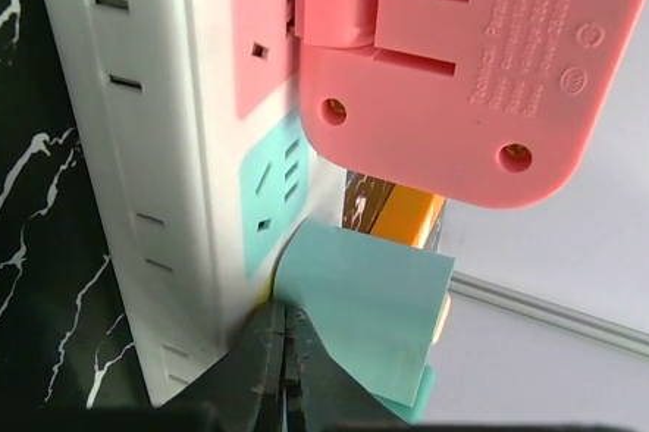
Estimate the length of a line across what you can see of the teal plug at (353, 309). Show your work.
Physical size ≈ 4.2 cm
Endpoints: (273, 284), (435, 335)
Apparent size = √((435 − 273)² + (335 − 284)²) = 170 px
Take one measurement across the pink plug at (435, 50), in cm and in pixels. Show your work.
Physical size ≈ 5.6 cm
Endpoints: (301, 50), (624, 50)
Apparent size = 624 − 301 = 323 px
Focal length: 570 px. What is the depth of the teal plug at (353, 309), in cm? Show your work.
Depth = focal length × physical size / apparent size = 570 × 4.2 / 170 = 14.1 cm
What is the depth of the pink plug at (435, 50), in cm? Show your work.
Depth = focal length × physical size / apparent size = 570 × 5.6 / 323 = 9.9 cm
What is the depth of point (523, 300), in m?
0.941
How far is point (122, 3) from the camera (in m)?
0.086
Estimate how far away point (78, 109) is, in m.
0.103
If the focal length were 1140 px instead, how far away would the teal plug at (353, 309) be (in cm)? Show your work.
Depth = focal length × physical size / apparent size = 1140 × 4.2 / 170 = 28.2 cm
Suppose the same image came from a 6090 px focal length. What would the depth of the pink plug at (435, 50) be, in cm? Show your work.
Depth = focal length × physical size / apparent size = 6090 × 5.6 / 323 = 105.6 cm
